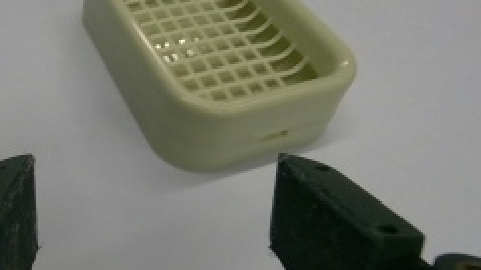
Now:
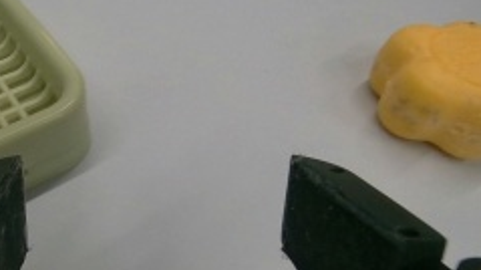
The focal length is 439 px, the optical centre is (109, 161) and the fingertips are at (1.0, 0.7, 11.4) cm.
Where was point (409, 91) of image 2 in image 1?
out of view
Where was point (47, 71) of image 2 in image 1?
[305, 46]
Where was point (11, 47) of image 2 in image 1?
[260, 20]
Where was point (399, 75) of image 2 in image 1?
out of view
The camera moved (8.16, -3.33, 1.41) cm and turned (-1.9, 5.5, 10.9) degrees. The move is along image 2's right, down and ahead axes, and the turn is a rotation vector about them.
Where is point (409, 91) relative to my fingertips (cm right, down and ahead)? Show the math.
Same point in image 1: out of view, so can't triangulate
Estimated depth ≈ 17.9 cm
Right of the camera ≈ 12.4 cm
Down from the camera ≈ -2.9 cm
From the fingertips = (right, down, depth) − fingertips = (12.4, -2.9, 17.9) − (1.0, 0.7, 11.4) = (11.4, -3.6, 6.5) cm
Between the fingers? no
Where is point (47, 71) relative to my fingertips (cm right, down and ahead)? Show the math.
Same point in image 1: (305, 46)
Lens distortion: small
With the camera's turn undone = (305, 46) rotated by (1.9, -5.5, -10.9) degrees = (233, 4)
Parallax in x = 233 − 47 = 186 px
Pixels from centre = 233 − 109 = 124 px
Depth = (focal length × move right − pixels from centre × move ahead) / parallax = (439 × 8.16 − 124 × 1.41) / 186 = (3582.24 − 174.84) / 186 = 3407.4 / 186 = 18.3 cm
Right of the camera = (x − centre x) × depth / focal length = (47 − 109) × 18.3 / 439 = -2.6 cm
Down from the camera = (y − centre y) × depth / focal length = (71 − 161) × 18.3 / 439 = -3.8 cm
From the fingertips = (right, down, depth) − fingertips = (-2.6, -3.8, 18.3) − (1.0, 0.7, 11.4) = (-3.6, -4.5, 6.9) cm
Between the fingers? no
